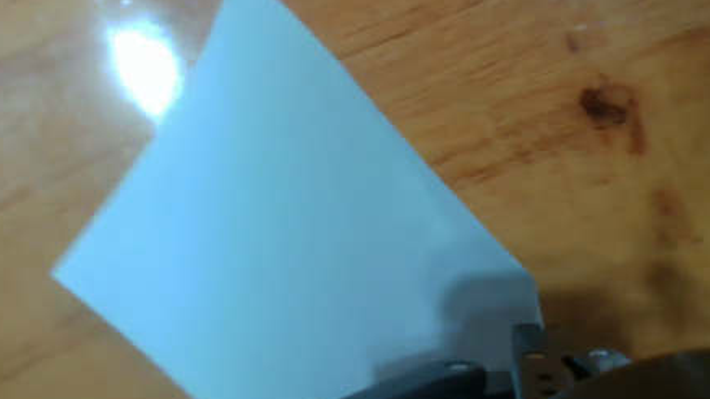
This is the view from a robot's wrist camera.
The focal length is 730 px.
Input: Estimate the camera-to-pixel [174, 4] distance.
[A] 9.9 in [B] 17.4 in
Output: B
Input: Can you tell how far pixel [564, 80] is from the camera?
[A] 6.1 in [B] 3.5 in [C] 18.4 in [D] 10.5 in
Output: C
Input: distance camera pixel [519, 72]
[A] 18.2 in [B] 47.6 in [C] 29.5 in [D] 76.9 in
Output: A
